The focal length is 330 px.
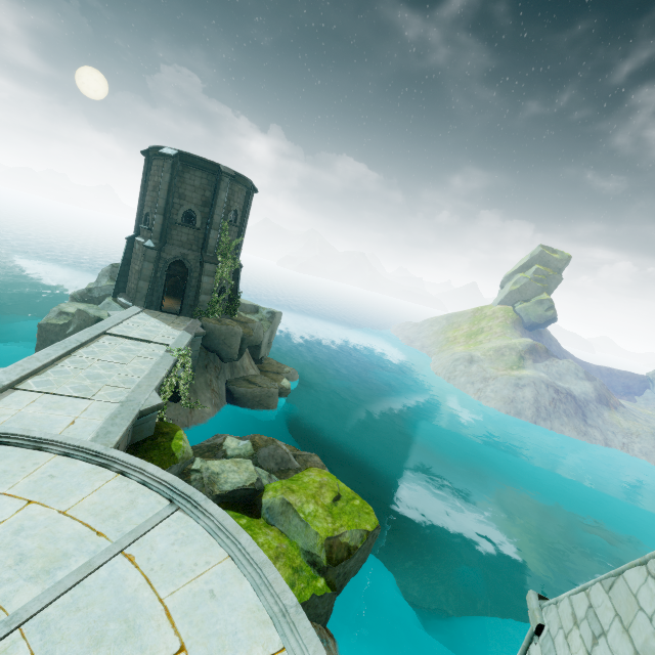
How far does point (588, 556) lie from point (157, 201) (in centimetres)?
3856

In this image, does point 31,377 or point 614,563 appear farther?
point 614,563

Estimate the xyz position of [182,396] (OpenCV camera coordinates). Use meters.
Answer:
(-8.10, 3.87, 18.33)

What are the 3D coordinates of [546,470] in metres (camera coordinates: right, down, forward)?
(20.73, 13.55, 31.08)

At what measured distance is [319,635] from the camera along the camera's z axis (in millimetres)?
8992

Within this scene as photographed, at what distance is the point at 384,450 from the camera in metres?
35.7

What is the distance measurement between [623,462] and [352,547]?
129 ft

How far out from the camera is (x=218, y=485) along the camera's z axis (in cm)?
1062

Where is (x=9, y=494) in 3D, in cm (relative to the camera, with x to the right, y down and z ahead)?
(-592, 312, 611)

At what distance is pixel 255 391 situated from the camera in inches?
875

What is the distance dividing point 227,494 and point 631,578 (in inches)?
396

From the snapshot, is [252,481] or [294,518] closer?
[294,518]

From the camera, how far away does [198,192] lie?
20.4 m

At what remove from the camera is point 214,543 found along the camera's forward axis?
625 centimetres

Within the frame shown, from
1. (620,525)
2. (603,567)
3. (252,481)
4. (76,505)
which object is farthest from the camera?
(620,525)

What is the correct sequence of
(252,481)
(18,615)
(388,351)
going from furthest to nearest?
(388,351)
(252,481)
(18,615)

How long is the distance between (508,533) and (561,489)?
702cm

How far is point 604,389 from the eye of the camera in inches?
1716

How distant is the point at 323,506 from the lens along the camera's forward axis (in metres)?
10.9

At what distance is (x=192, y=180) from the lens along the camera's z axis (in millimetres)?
20172

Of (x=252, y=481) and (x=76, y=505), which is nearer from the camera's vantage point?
(x=76, y=505)

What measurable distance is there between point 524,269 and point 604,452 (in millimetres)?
41587

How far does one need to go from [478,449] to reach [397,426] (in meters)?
8.60
